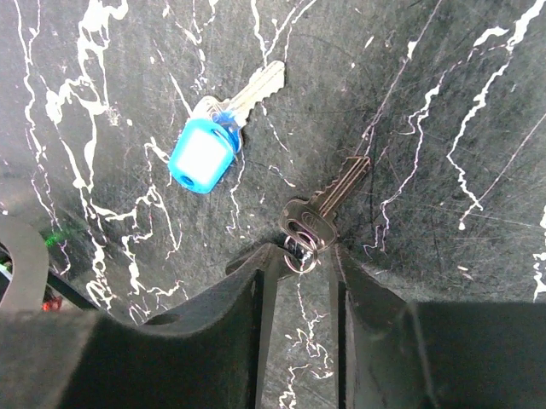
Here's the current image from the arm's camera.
**What's the distance from the claw tips to the white key at <265, 83> (cm)? Answer in JSON.**
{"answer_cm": 6.6}

**What's the distance from the claw tips to the blue-headed key at <207, 146> (cm)? Answer in JSON.**
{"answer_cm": 5.6}

